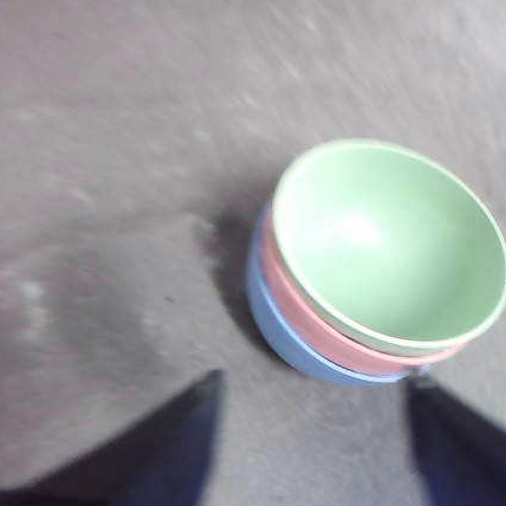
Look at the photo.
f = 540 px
By how much should the gripper move forward to bring its tips level with the blue bowl at x=283, y=338 (mm)? Use a full sentence.
To be level with the blue bowl at x=283, y=338, the gripper must still advance 171 mm.
Depth estimate for the green bowl at x=393, y=250, please. Answer in mm. Use a full sentence.
Looking through the camera, the green bowl at x=393, y=250 is about 412 mm away.
Tell me whether the blue bowl at x=283, y=338 sits left of the fingers.
yes
From the wrist camera, does the green bowl at x=393, y=250 show up left or right of the gripper? Use a full sentence.
Relative to the gripper, the green bowl at x=393, y=250 is on the right.
